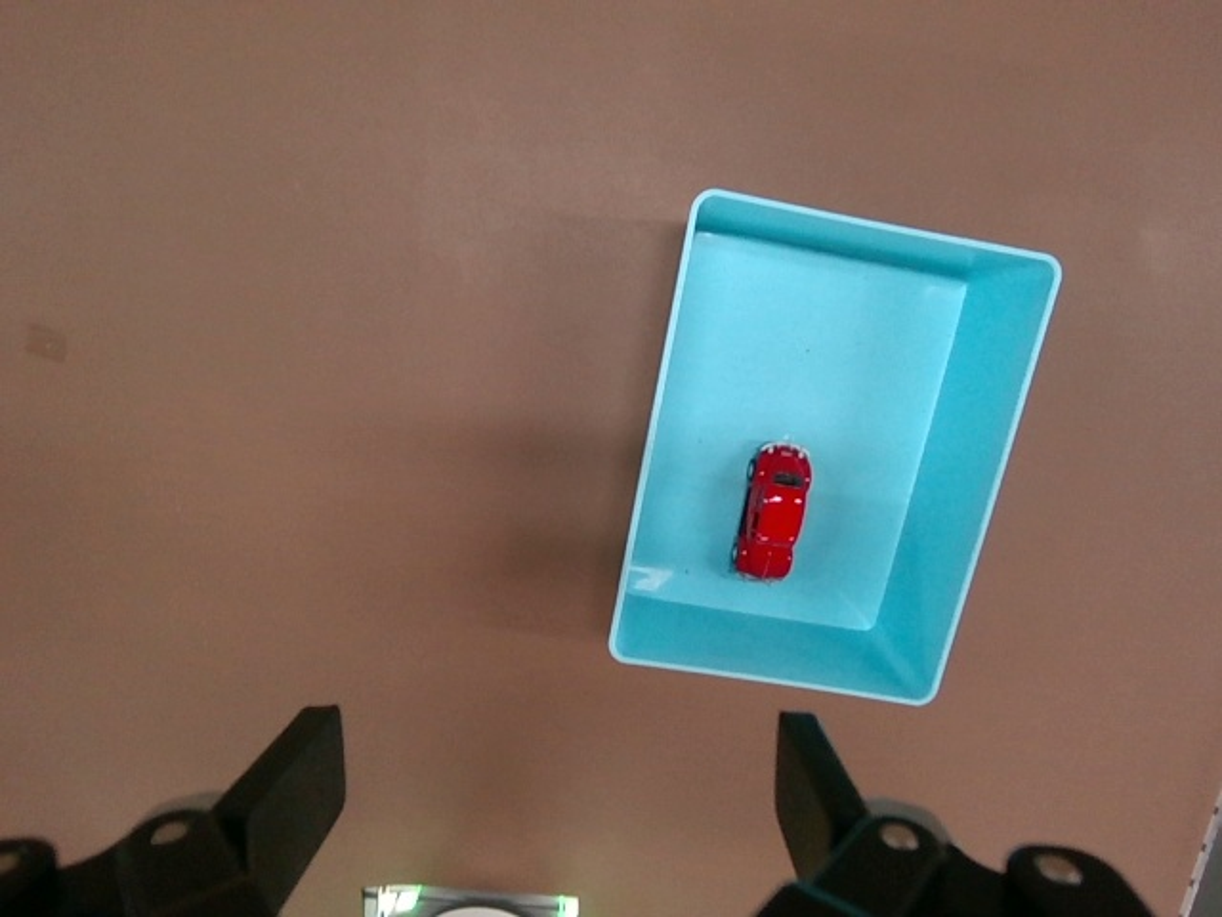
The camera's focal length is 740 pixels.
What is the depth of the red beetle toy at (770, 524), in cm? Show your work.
True size ≈ 10.7 cm
Edge pixels: (760, 579), (787, 444)
Size in pixels = √((787 − 760)² + (579 − 444)²) = 138 px
Distance = focal length × true size / size in pixels = 740 × 10.7 / 138 = 57.4 cm
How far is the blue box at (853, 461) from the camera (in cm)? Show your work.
True size ≈ 25.2 cm
Edge pixels: (650, 422), (997, 490)
Size in pixels = √((997 − 650)² + (490 − 422)²) = 354 px
Distance = focal length × true size / size in pixels = 740 × 25.2 / 354 = 52.7 cm
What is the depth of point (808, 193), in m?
0.549
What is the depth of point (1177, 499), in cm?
60.9
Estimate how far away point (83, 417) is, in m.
0.569
